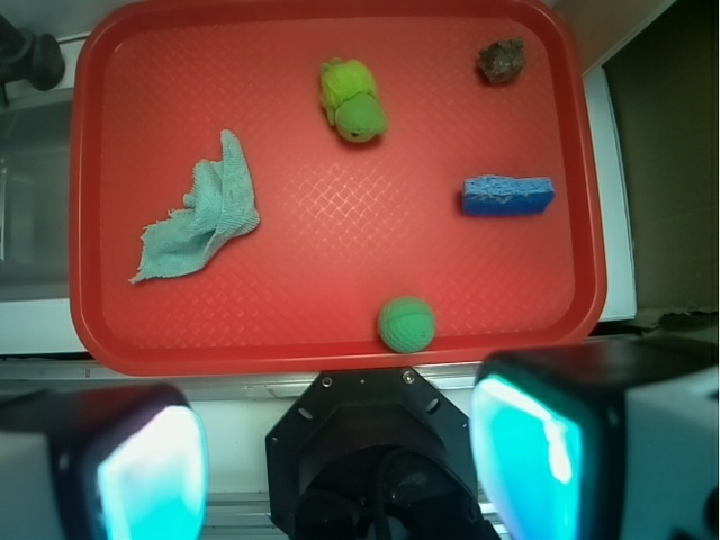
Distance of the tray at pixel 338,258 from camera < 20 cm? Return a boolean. false
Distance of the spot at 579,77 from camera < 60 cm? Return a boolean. true
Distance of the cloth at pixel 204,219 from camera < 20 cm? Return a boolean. false
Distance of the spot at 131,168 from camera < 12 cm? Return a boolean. false
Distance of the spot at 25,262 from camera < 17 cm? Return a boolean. false
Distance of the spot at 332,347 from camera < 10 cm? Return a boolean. false
